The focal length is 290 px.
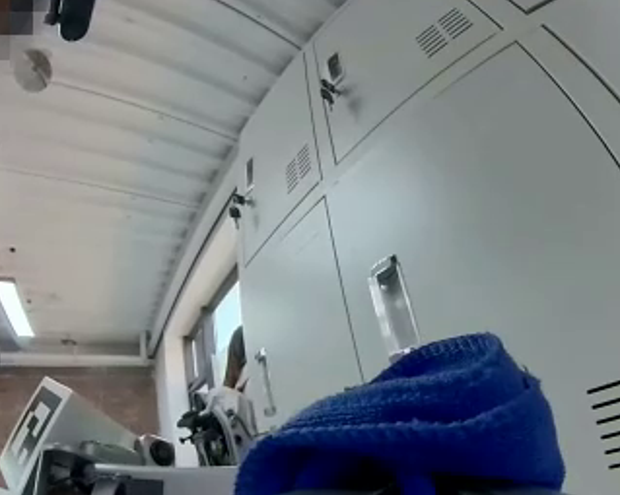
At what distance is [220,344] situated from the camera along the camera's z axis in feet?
9.96

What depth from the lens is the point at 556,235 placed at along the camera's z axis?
161 millimetres

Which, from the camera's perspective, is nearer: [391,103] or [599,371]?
[599,371]

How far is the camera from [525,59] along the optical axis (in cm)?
21.7

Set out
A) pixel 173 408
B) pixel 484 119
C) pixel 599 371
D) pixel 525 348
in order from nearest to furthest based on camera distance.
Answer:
pixel 599 371
pixel 525 348
pixel 484 119
pixel 173 408

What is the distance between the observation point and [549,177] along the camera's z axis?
0.18 meters

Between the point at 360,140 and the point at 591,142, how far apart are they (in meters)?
0.28

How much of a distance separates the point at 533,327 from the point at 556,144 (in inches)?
5.82

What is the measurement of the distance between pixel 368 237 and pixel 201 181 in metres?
2.29

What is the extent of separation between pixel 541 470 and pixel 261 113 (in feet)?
2.79

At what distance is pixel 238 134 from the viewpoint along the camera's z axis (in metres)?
2.10

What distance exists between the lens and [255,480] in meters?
0.08

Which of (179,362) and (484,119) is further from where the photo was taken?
(179,362)

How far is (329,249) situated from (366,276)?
8.1cm

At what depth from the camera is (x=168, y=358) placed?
3666mm

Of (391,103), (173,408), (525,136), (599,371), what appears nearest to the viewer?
(599,371)

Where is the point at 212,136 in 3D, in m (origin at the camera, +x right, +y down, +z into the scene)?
(-0.664, -0.738, 2.081)

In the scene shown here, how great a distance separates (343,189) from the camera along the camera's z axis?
0.39m

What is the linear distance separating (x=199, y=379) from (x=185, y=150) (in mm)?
2553

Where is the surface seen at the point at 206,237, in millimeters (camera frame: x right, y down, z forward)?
(-867, -96, 2639)

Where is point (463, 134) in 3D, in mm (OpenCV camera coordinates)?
(137, -115, 256)

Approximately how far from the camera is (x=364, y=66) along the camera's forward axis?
0.44 metres

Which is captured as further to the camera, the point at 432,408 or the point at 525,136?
the point at 525,136
